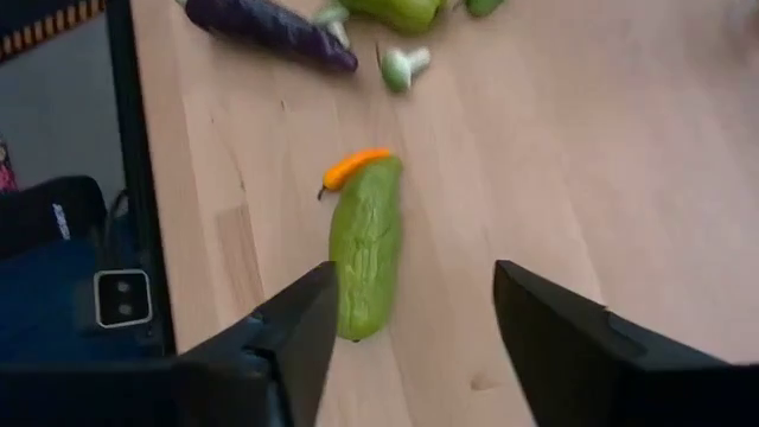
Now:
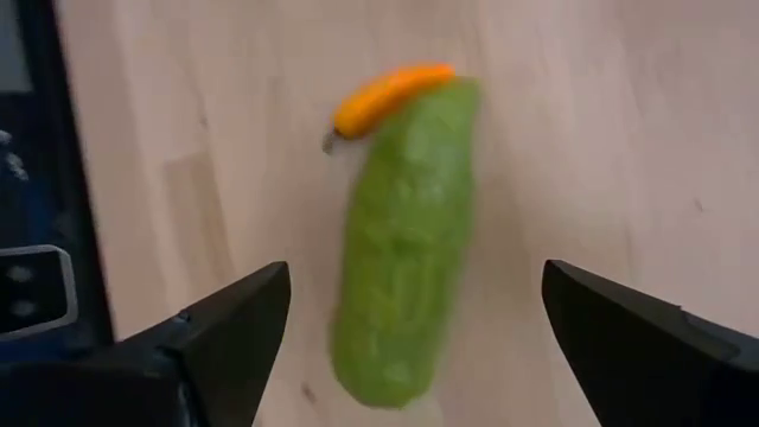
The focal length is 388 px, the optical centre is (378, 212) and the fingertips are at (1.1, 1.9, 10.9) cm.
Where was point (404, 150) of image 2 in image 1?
[359, 193]
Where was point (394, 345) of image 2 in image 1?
[357, 296]
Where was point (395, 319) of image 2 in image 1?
[357, 281]
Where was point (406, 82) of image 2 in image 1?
[361, 159]
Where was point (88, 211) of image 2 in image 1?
[159, 249]
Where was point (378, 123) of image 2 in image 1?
[346, 181]
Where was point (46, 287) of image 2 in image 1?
[136, 296]
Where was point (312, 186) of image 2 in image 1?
[310, 221]
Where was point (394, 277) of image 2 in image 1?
[356, 259]
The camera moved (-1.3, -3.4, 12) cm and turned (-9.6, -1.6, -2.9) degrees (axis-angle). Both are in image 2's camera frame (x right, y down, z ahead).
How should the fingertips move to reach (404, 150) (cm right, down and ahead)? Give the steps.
Match in image 1: (359, 193)
Lens distortion: small
Without the rotation = (359, 193) rotated by (9.6, 1.6, 2.9) degrees = (372, 126)
Disparity in x = 372 - 404 = -32 px
Pixels from centre = 372 - 378 = -6 px
Depth = (focal length × move right - pixels from centre × move ahead) / disparity = (388 × (-1.3) - (-6) × 12) / (-32) = (-504.4 - (-72)) / (-32) = -432.4 / (-32) = 13.5 cm
Right of the camera = (x - centre x) × depth / focal length = (404 - 378) × 13.5 / 388 = 0.9 cm
Down from the camera = (y - centre y) × depth / focal length = (150 - 212) × 13.5 / 388 = -2.2 cm
Offset = (right, down, depth) - fingertips = (0.9, -2.2, 13.5) - (1.1, 1.9, 10.9) = (-0.2, -4.1, 2.6) cm
Between the fingers? no
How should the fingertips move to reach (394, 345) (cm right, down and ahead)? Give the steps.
Match in image 1: (357, 296)
Lens distortion: small
Without the rotation = (357, 296) rotated by (9.6, 1.6, 2.9) degrees = (366, 229)
Disparity in y = 229 - 345 = -116 px
Pixels from centre = 229 - 212 = 17 px
Depth = (focal length × move down - pixels from centre × move ahead) / disparity = (388 × (-3.4) - 17 × 12) / (-116) = (-1319.2 - 204) / (-116) = -1523.2 / (-116) = 13.1 cm
Right of the camera = (x - centre x) × depth / focal length = (394 - 378) × 13.1 / 388 = 0.5 cm
Down from the camera = (y - centre y) × depth / focal length = (345 - 212) × 13.1 / 388 = 4.5 cm
Offset = (right, down, depth) - fingertips = (0.5, 4.5, 13.1) - (1.1, 1.9, 10.9) = (-0.6, 2.6, 2.2) cm
Between the fingers? no
